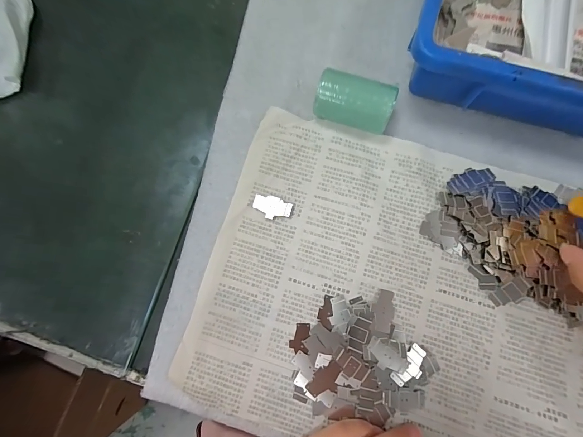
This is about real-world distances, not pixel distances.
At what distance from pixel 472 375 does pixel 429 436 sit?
0.194 feet

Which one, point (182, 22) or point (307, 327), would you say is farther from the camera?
point (182, 22)

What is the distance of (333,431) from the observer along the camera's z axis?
20.9cm

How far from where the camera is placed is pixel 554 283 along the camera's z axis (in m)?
0.222

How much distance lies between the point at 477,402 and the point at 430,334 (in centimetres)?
5.8

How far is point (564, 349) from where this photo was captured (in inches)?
8.76

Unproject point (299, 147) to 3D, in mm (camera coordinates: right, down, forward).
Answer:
(8, -66, 261)

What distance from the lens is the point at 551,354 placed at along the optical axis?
223mm

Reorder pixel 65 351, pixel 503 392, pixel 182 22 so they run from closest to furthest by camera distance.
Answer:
1. pixel 503 392
2. pixel 65 351
3. pixel 182 22

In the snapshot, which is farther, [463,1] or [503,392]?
[463,1]

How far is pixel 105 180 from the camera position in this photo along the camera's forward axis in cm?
26.5

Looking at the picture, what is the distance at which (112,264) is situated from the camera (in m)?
0.250

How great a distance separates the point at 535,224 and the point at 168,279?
31.9 cm

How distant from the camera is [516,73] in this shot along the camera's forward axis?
0.197 meters

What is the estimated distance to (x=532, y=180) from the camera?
0.817 ft

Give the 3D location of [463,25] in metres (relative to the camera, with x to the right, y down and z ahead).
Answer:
(0.162, -0.182, 0.263)

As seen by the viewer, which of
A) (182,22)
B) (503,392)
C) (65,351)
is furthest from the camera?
(182,22)

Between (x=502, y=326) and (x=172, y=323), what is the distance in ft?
0.909

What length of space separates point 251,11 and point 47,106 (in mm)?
220

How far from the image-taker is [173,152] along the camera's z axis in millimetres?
264

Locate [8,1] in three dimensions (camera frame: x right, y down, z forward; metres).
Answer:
(-0.277, -0.212, 0.272)

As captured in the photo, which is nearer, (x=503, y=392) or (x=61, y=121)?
(x=503, y=392)

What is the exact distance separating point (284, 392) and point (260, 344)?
42 millimetres
